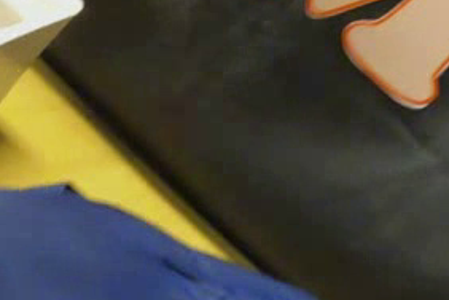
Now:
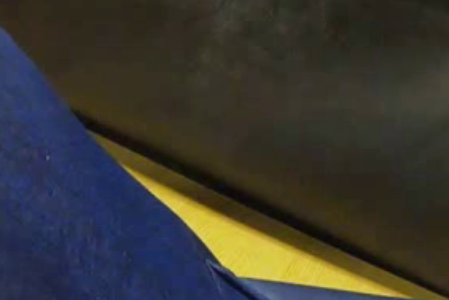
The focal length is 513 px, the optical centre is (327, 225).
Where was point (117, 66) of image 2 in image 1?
[139, 67]
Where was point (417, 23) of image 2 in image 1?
[365, 115]
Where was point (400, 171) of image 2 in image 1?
[309, 212]
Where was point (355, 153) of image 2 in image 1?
[283, 191]
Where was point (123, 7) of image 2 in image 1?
[166, 26]
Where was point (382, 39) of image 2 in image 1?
[337, 118]
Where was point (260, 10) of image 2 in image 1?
[263, 69]
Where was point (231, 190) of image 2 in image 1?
[180, 189]
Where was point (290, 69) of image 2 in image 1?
[265, 117]
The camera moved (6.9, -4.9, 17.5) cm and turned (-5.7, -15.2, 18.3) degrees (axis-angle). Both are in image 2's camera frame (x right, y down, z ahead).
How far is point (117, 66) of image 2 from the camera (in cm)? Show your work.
Match in image 1: (139, 67)
Lens distortion: too large to triangulate
Depth ≈ 51.1 cm
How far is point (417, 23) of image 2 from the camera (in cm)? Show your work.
Match in image 1: (365, 115)
Lens distortion: too large to triangulate
Depth ≈ 44.6 cm
